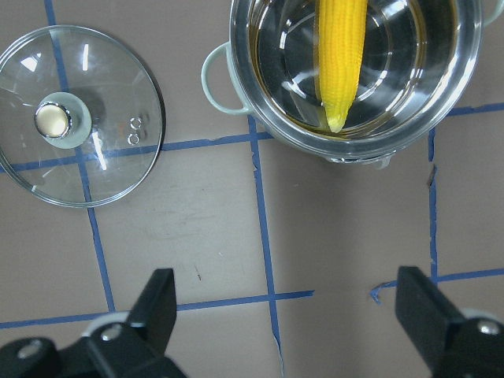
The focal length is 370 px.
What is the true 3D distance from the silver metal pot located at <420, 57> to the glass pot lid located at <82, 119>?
Straight line: 406 millimeters.
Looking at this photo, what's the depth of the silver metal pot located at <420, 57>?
Its depth is about 405 millimeters.
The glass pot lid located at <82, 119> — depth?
460 millimeters from the camera.
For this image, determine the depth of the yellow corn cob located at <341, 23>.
The camera is 387 millimeters from the yellow corn cob located at <341, 23>.
